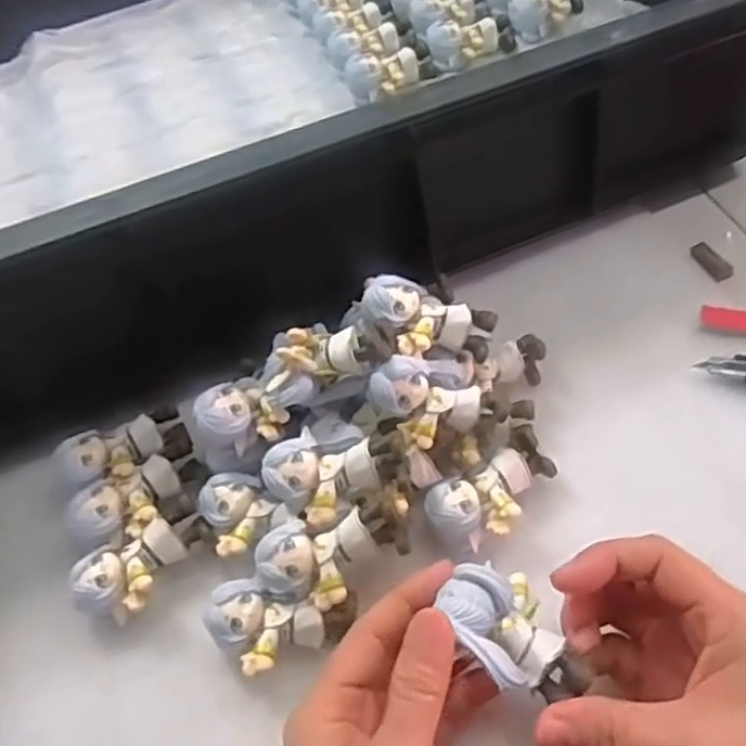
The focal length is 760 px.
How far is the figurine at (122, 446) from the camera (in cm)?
37.8
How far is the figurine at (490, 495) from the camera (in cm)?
34.9
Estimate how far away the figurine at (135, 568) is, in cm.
34.1
